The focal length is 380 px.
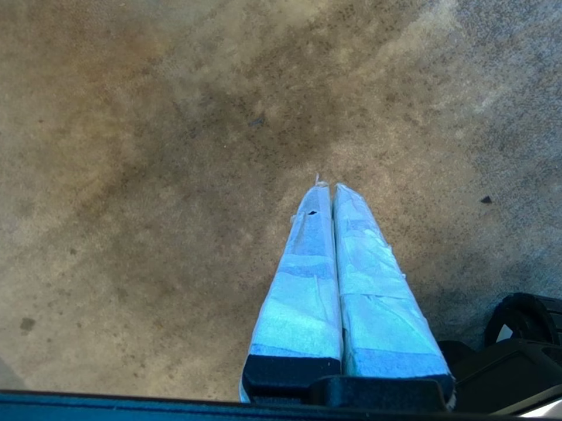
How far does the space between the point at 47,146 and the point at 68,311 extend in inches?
9.08

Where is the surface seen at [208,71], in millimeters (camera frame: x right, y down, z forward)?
(-88, -168, 469)

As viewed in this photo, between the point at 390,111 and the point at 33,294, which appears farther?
the point at 33,294

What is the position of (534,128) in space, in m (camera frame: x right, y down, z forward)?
(0.319, -0.104, 0.470)

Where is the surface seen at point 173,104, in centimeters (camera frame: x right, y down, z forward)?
(-13.2, -13.0, 47.9)

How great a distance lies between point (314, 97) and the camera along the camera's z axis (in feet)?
1.55

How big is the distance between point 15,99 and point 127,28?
0.17 meters

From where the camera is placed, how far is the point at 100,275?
0.53 meters

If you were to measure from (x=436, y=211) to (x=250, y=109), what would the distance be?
274 mm

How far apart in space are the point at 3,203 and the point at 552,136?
0.72 meters

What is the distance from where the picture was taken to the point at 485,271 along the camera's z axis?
20.24 inches

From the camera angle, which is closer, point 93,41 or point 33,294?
point 93,41

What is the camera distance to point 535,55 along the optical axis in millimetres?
451

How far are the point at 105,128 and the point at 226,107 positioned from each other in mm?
154

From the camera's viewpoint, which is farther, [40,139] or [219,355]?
[219,355]

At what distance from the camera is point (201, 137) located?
19.17 inches

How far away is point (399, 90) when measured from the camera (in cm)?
46.7

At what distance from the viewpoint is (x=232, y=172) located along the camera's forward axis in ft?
1.63

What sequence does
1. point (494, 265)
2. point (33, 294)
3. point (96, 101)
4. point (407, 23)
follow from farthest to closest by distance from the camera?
point (33, 294) → point (494, 265) → point (96, 101) → point (407, 23)

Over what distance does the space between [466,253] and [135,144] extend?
458 mm

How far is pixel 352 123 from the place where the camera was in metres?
0.48

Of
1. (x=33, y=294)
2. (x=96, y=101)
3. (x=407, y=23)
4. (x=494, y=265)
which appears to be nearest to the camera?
(x=407, y=23)

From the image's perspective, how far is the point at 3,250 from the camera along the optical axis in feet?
1.75
